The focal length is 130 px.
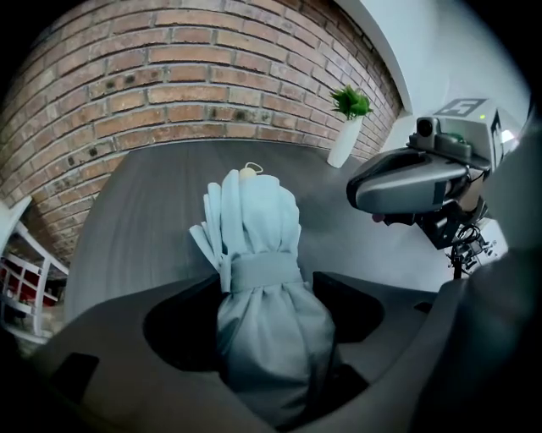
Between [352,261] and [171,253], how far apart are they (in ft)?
0.777

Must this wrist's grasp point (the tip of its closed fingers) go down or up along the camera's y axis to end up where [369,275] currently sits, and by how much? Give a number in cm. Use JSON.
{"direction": "down", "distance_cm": 3.8}

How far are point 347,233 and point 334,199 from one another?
0.335 ft

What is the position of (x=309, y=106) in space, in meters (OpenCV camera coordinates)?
(0.170, -0.465, 0.445)

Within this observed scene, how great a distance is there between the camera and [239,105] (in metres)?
0.340

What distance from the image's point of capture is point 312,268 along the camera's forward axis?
145 millimetres

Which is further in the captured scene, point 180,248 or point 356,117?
point 356,117

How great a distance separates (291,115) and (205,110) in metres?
0.332

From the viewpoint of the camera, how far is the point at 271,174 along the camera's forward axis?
28.5 cm

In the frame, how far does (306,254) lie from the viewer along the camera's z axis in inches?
6.18

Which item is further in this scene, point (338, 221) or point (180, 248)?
point (338, 221)

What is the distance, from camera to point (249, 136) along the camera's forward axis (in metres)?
0.439

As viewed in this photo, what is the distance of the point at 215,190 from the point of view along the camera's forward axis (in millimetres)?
109

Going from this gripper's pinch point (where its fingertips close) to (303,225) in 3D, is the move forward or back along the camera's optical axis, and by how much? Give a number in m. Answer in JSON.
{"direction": "forward", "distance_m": 0.084}

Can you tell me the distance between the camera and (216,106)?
312 millimetres

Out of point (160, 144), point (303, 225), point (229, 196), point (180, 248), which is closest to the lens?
point (229, 196)

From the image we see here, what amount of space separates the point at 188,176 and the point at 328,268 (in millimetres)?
281

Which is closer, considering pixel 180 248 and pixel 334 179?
pixel 180 248

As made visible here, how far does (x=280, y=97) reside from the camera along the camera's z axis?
14.72 inches

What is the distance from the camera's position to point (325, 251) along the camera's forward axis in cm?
16.7

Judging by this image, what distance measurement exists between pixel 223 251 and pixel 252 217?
3.6cm

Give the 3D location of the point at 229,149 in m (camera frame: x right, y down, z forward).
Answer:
(-0.120, -0.193, 0.348)

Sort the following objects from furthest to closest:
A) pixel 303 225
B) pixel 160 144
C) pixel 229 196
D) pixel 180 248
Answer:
1. pixel 160 144
2. pixel 303 225
3. pixel 180 248
4. pixel 229 196

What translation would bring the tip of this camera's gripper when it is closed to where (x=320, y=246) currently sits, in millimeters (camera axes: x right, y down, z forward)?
(63, -7, 62)

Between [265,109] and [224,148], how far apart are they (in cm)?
22.2

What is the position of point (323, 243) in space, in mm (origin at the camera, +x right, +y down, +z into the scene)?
(77, 44, 176)

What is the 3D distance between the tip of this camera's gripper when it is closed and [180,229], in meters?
0.128
